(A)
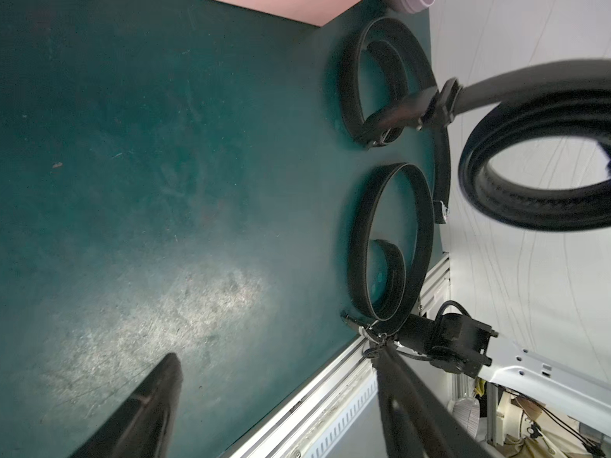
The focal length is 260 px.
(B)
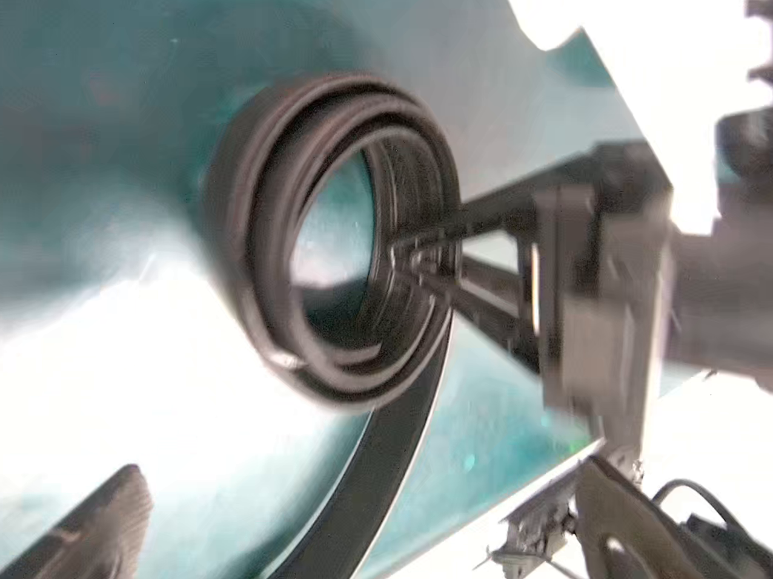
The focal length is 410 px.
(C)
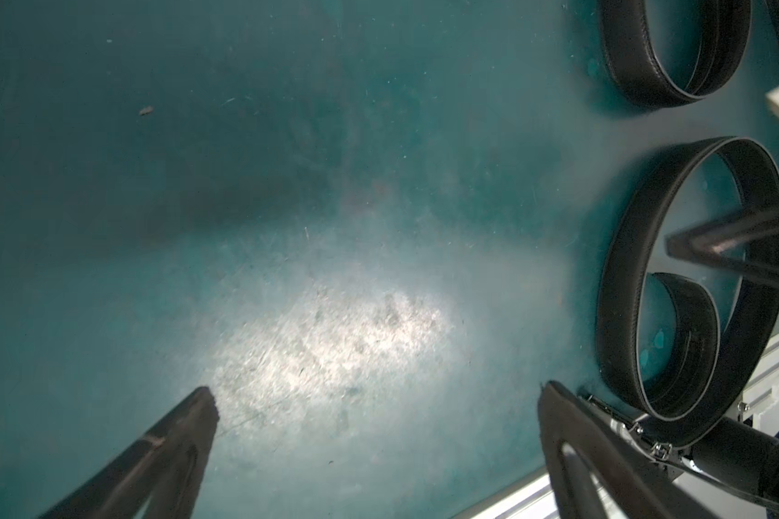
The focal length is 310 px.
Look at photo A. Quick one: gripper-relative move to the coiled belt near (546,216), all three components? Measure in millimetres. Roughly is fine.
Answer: 217 mm to the right / 2 mm up / 123 mm forward
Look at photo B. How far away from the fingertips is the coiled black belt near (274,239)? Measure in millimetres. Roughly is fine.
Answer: 68 mm
